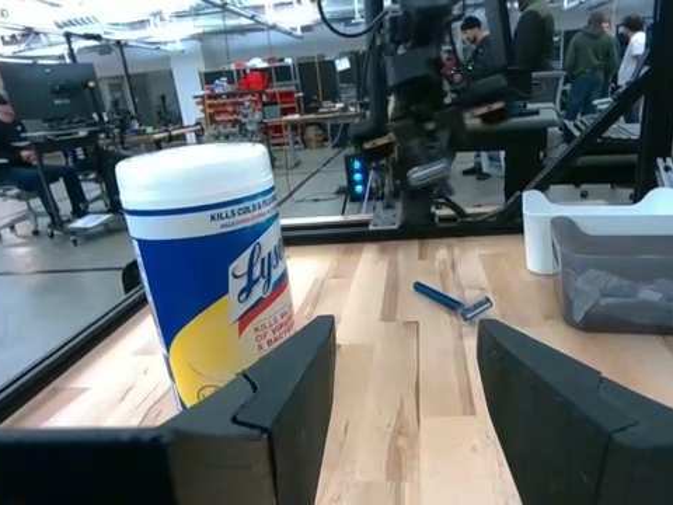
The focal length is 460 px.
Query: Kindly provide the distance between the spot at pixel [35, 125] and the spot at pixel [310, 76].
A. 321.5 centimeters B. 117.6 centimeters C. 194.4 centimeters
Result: C
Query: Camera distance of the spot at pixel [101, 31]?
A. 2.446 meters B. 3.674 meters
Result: B
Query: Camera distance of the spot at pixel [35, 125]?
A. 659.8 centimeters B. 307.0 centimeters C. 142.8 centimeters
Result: B
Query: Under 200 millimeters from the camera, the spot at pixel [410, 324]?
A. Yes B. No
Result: B
